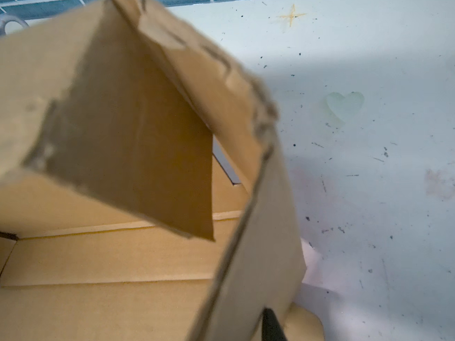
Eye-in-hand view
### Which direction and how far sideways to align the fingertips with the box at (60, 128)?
38 millimeters to the left

